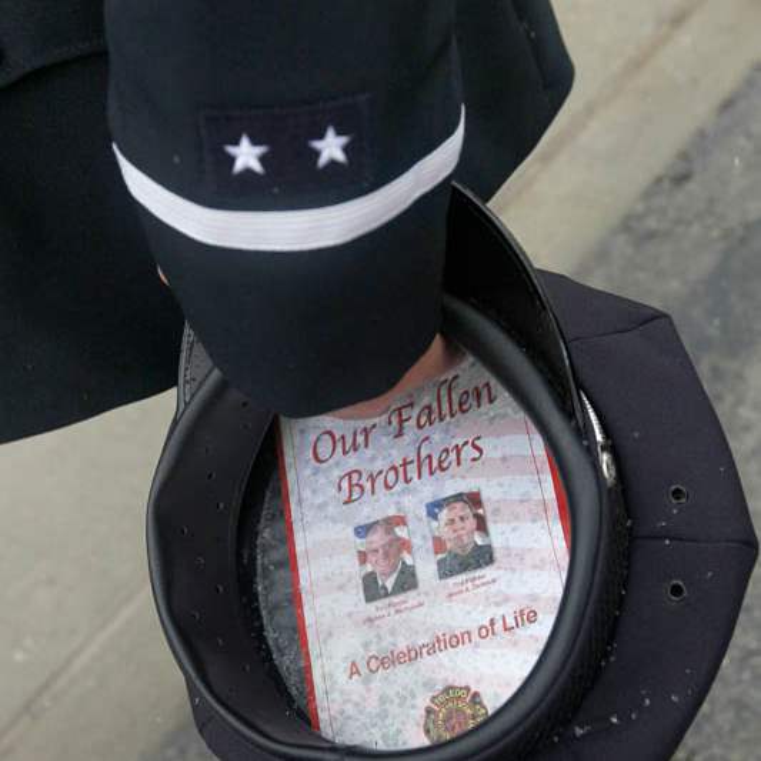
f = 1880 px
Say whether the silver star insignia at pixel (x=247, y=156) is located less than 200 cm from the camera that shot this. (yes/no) yes
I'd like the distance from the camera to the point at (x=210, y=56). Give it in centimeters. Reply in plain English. Somewhere near 76.8 cm.
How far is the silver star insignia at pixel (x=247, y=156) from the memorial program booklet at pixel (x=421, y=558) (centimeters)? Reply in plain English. Looks like 32.0 cm.
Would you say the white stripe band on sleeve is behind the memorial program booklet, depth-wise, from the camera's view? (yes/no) no
